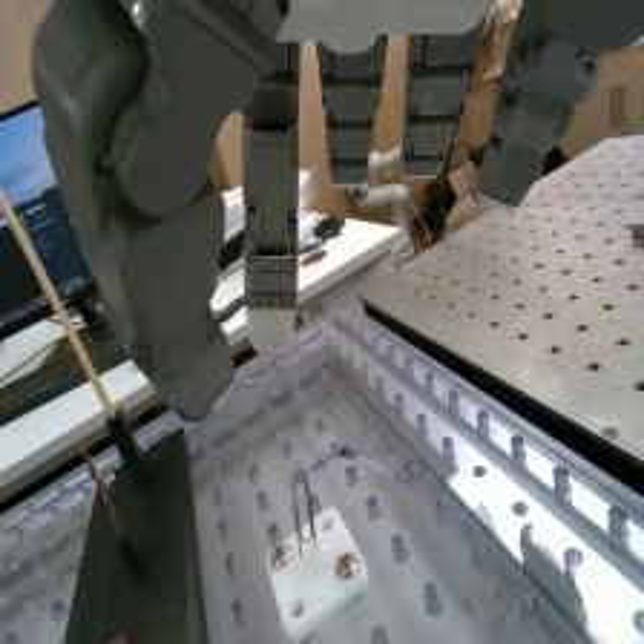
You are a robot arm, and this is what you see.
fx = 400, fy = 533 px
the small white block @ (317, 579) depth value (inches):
7
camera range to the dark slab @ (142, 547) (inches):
9
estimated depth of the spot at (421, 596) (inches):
6
